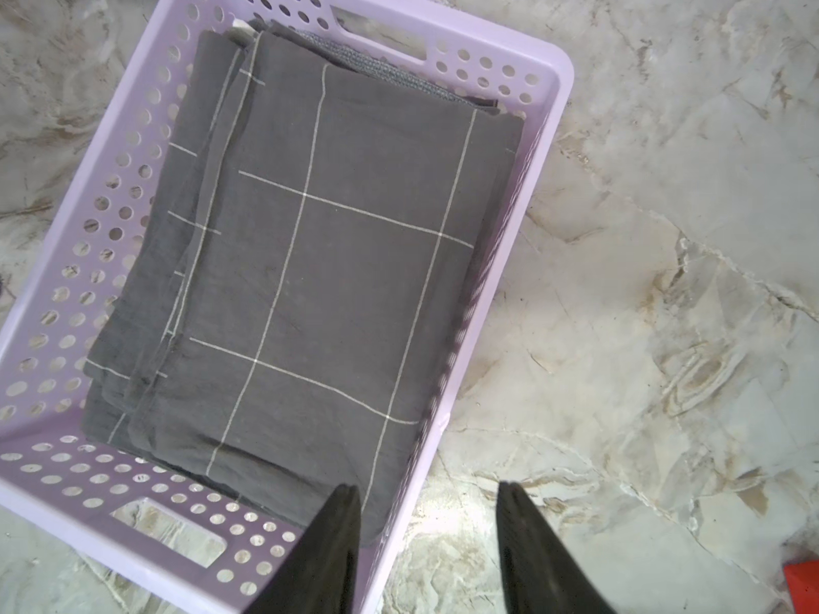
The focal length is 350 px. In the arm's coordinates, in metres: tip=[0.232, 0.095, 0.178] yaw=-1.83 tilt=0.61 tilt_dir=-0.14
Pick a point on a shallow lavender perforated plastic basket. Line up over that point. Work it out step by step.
Shallow lavender perforated plastic basket: pixel (22, 455)
Going straight down, the gripper lands at: (444, 438)
Offset right in the picture ~ -0.241 m
Offset up in the picture ~ -0.017 m
Picture right, in the arm's axes = (cos(yaw), sin(yaw)) = (cos(-1.83), sin(-1.83)) = (-0.256, -0.967)
Picture up, in the arm's axes = (-sin(yaw), cos(yaw)) = (0.967, -0.256)
Move = offset right * picture right + offset up * picture up = -0.241 * (-0.256, -0.967) + (-0.017) * (0.967, -0.256) = (0.045, 0.237) m
New position = tip + move = (0.232, 0.095) + (0.045, 0.237) = (0.277, 0.332) m
Length of the move = sqrt(0.045**2 + 0.237**2) = 0.241 m
Lined up to begin with (within 0.02 m)? 0.241 >= 0.02, so no
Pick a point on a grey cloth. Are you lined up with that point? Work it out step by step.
Grey cloth: pixel (275, 356)
Going straight down, the gripper lands at: (444, 438)
Offset right in the picture ~ -0.102 m
Offset up in the picture ~ 0.036 m
Picture right, in the arm's axes = (cos(yaw), sin(yaw)) = (cos(-1.83), sin(-1.83)) = (-0.256, -0.967)
Picture up, in the arm's axes = (-sin(yaw), cos(yaw)) = (0.967, -0.256)
Move = offset right * picture right + offset up * picture up = -0.102 * (-0.256, -0.967) + 0.036 * (0.967, -0.256) = (0.061, 0.089) m
New position = tip + move = (0.232, 0.095) + (0.061, 0.089) = (0.293, 0.184) m
Length of the move = sqrt(0.061**2 + 0.089**2) = 0.108 m
Lined up (within 0.02 m)? 0.108 >= 0.02, so no
